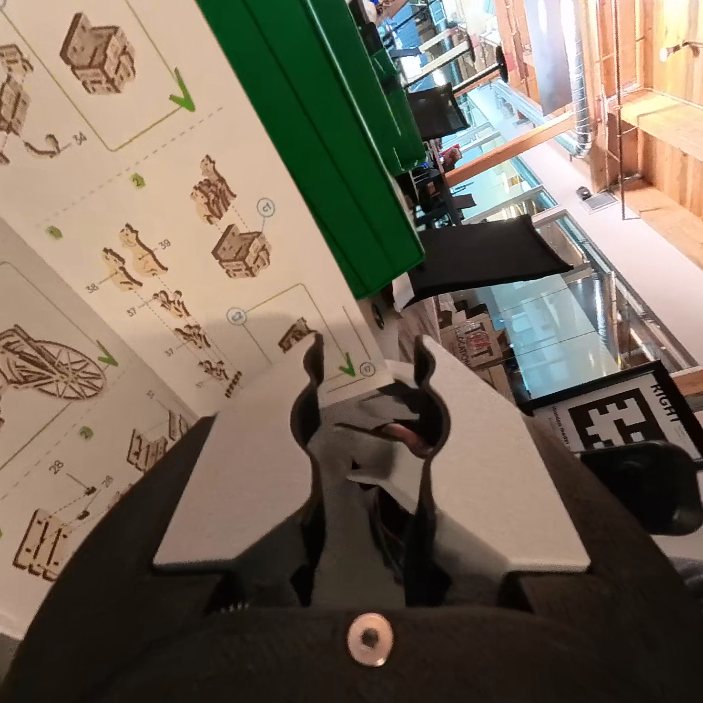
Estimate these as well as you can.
Q: Need to know the nearer one: the spot at pixel 652,64 or the spot at pixel 224,511.
A: the spot at pixel 224,511
Q: How much is the distance from the spot at pixel 224,511 to the spot at pixel 233,9? Report lengths in centimeters.
A: 21.4 cm
Q: Could you estimate how far the spot at pixel 308,628 is from the camera? Report lengths in centimeters.
A: 4.9 cm
Q: Distance of the spot at pixel 43,257 from the lens? Report lengths in centimeters.
A: 13.7 cm
Q: Of the spot at pixel 94,74 and the spot at pixel 233,9, which has the smaller depth?
A: the spot at pixel 94,74
